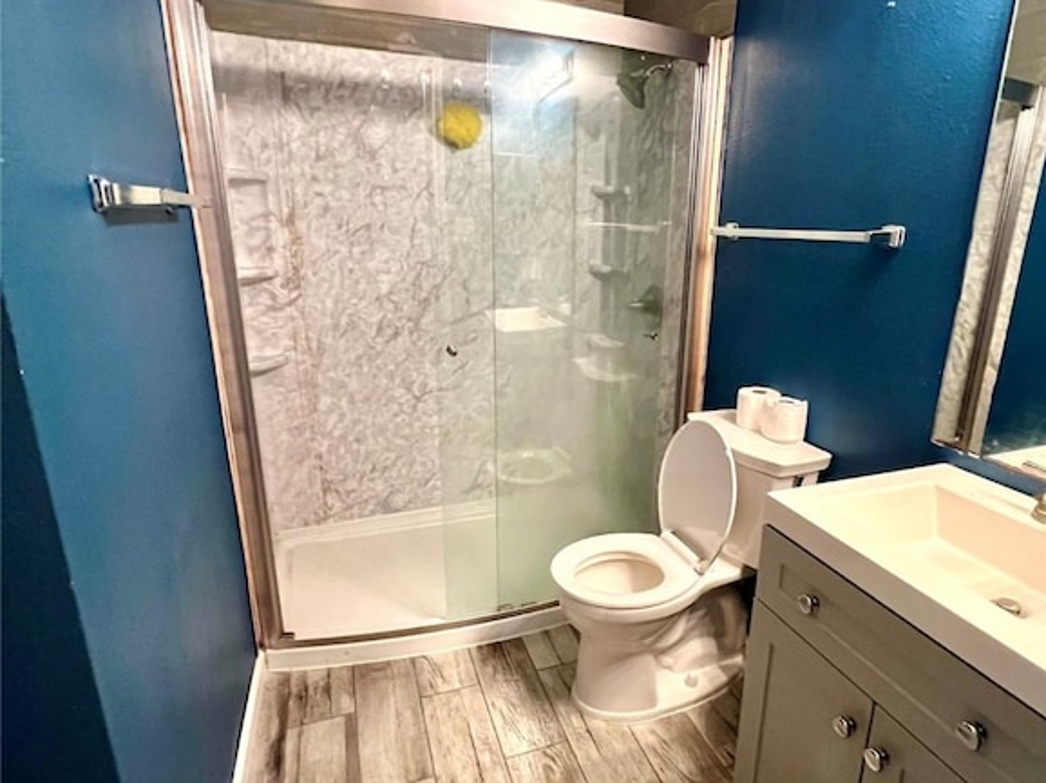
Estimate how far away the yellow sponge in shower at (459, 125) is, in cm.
239.1
